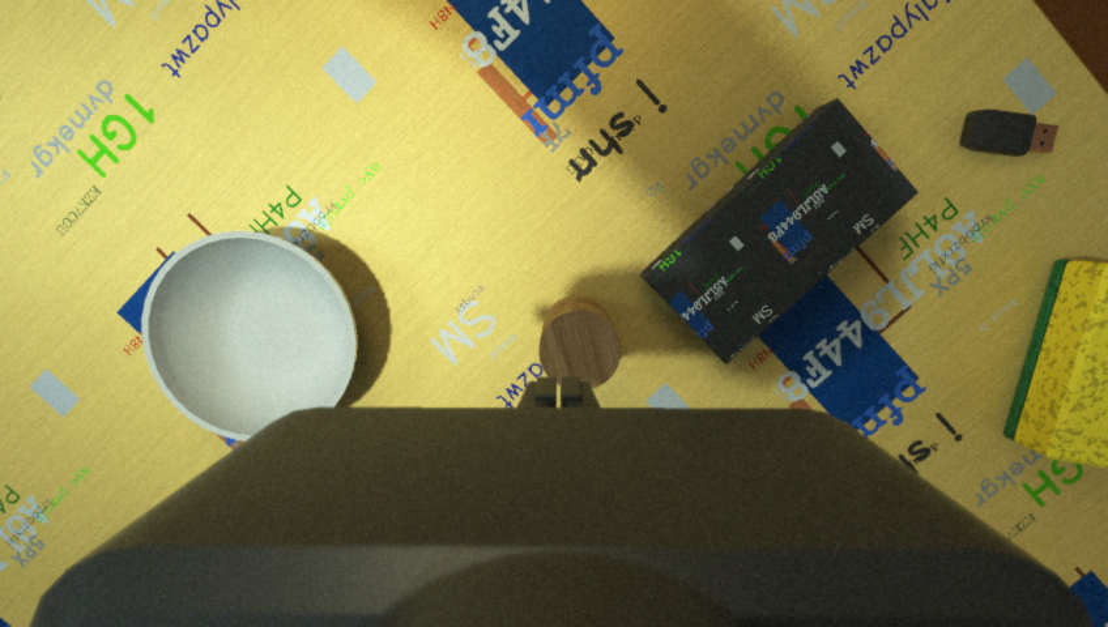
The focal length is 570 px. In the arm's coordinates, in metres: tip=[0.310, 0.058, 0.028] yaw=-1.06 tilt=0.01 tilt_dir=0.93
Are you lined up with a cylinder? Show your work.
Cylinder: at (579, 341)
Spot straight below the gripper: (559, 349)
Error right in the picture ≈ 0.009 m
Error up in the picture ≈ 0.003 m
Picture right, in the arm's axes = (cos(yaw), sin(yaw)) = (cos(-1.06), sin(-1.06)) = (0.489, -0.872)
Picture up, in the arm's axes = (-sin(yaw), cos(yaw)) = (0.872, 0.489)
Move = error right × picture right + error up × picture up = 0.009 × (0.489, -0.872) + 0.003 × (0.872, 0.489) = (0.007, -0.006) m
Target = tip + move = (0.310, 0.058) + (0.007, -0.006) = (0.317, 0.052) m
Distance to move = √(0.007² + (-0.006)²) = 0.009 m
Lined up (within 0.02 m)? 0.009 < 0.02, so yes
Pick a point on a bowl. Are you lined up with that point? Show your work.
Bowl: at (247, 332)
Spot straight below the gripper: (559, 349)
Error right in the picture ≈ -0.155 m
Error up in the picture ≈ -0.002 m
Picture right, in the arm's axes = (cos(yaw), sin(yaw)) = (cos(-1.06), sin(-1.06)) = (0.489, -0.872)
Picture up, in the arm's axes = (-sin(yaw), cos(yaw)) = (0.872, 0.489)
Move = error right × picture right + error up × picture up = -0.155 × (0.489, -0.872) + (-0.002) × (0.872, 0.489) = (-0.078, 0.134) m
Target = tip + move = (0.310, 0.058) + (-0.078, 0.134) = (0.232, 0.192) m
Distance to move = √((-0.078)² + 0.134²) = 0.155 m
Lined up (within 0.02 m)? 0.155 ≥ 0.02, so no
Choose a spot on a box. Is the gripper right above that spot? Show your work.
Box: at (779, 230)
Spot straight below the gripper: (559, 349)
Error right in the picture ≈ 0.097 m
Error up in the picture ≈ 0.049 m
Picture right, in the arm's axes = (cos(yaw), sin(yaw)) = (cos(-1.06), sin(-1.06)) = (0.489, -0.872)
Picture up, in the arm's axes = (-sin(yaw), cos(yaw)) = (0.872, 0.489)
Move = error right × picture right + error up × picture up = 0.097 × (0.489, -0.872) + 0.049 × (0.872, 0.489) = (0.090, -0.061) m
Target = tip + move = (0.310, 0.058) + (0.090, -0.061) = (0.400, -0.003) m
Distance to move = √(0.090² + (-0.061)²) = 0.109 m
Lined up (within 0.02 m)? 0.109 ≥ 0.02, so no
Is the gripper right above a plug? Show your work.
Plug: at (1006, 133)
Spot straight below the gripper: (559, 349)
Error right in the picture ≈ 0.202 m
Error up in the picture ≈ 0.092 m
Picture right, in the arm's axes = (cos(yaw), sin(yaw)) = (cos(-1.06), sin(-1.06)) = (0.489, -0.872)
Picture up, in the arm's axes = (-sin(yaw), cos(yaw)) = (0.872, 0.489)
Move = error right × picture right + error up × picture up = 0.202 × (0.489, -0.872) + 0.092 × (0.872, 0.489) = (0.179, -0.131) m
Target = tip + move = (0.310, 0.058) + (0.179, -0.131) = (0.489, -0.073) m
Distance to move = √(0.179² + (-0.131)²) = 0.222 m
Lined up (within 0.02 m)? 0.222 ≥ 0.02, so no
